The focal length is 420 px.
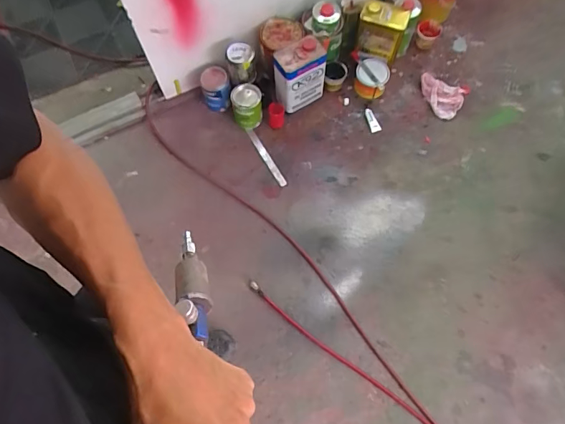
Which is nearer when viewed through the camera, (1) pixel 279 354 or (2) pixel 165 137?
(1) pixel 279 354

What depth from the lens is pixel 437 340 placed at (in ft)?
4.293

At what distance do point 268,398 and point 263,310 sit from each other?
10.45 inches

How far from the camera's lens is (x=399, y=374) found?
50.71 inches

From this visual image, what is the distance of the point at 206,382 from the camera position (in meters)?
0.313

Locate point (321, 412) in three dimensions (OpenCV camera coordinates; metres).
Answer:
(0.117, 0.604, 1.251)

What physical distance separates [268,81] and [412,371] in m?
1.161

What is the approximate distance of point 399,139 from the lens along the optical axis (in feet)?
5.317

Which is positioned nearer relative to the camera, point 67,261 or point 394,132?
point 67,261

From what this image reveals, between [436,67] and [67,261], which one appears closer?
[67,261]

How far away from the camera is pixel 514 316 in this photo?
1361mm

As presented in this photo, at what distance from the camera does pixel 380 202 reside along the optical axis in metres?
1.496

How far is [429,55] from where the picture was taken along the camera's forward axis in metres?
1.835

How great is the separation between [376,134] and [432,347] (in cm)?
82.0

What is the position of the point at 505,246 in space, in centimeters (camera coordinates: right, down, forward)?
(76.6, 11.7, 143.3)

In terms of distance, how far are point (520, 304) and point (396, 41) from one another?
3.455 ft

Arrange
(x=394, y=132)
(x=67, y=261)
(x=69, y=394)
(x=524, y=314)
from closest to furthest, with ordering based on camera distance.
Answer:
(x=69, y=394) < (x=67, y=261) < (x=524, y=314) < (x=394, y=132)

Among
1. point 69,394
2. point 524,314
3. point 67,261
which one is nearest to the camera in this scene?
point 69,394

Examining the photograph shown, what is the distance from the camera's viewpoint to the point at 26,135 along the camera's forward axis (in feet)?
1.030

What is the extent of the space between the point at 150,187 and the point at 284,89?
2.081 feet

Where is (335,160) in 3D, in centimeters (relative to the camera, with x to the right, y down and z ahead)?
(20.0, -19.5, 155.9)

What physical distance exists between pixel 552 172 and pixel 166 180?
1442 mm

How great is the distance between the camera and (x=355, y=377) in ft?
4.219
